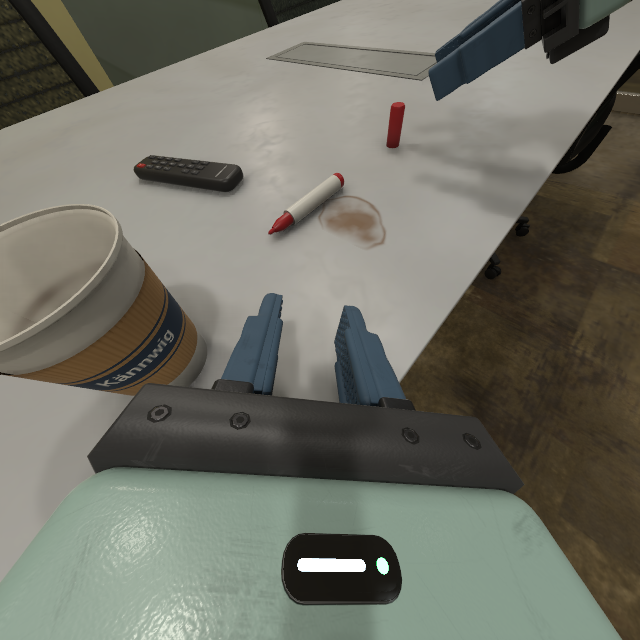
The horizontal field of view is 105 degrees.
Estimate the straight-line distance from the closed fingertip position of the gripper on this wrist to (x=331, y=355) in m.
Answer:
0.05

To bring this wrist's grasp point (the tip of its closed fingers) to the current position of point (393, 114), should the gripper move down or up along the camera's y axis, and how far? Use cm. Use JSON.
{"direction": "up", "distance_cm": 26.3}

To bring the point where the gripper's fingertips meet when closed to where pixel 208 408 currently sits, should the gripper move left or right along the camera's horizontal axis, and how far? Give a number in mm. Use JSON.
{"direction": "left", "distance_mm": 21}

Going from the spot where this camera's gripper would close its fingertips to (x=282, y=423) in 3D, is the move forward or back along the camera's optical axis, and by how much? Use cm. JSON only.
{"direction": "back", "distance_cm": 9.5}

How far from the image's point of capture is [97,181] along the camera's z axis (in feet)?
1.25

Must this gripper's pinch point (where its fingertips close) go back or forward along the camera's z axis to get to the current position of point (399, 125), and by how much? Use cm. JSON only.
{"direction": "forward", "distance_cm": 16.7}

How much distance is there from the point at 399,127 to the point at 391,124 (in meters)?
0.01

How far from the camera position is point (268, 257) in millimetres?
254

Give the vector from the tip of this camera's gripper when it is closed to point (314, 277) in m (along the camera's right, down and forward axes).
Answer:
(0.001, -0.040, 0.080)

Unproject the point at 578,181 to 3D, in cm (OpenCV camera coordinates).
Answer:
(148.9, -79.8, 139.8)

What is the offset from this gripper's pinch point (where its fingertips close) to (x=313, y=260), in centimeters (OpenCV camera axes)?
(0.0, -6.0, 9.2)

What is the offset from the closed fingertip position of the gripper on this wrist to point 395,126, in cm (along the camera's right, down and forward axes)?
(10.6, -25.5, 16.7)

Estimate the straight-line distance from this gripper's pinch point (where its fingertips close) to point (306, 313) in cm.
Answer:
6.0

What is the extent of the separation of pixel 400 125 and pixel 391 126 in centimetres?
1.2

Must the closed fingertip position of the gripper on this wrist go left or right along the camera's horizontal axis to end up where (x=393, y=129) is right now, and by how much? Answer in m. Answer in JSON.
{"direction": "right", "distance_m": 0.104}

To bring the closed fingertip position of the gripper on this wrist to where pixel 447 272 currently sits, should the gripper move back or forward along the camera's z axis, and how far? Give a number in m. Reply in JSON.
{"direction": "forward", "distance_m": 0.068}

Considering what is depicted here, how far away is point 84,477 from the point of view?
0.16 meters

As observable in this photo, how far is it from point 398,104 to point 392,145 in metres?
0.04

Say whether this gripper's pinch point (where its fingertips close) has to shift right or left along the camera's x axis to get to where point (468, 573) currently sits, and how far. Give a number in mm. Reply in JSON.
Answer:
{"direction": "right", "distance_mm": 31}

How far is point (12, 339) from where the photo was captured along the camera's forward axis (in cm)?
8.5
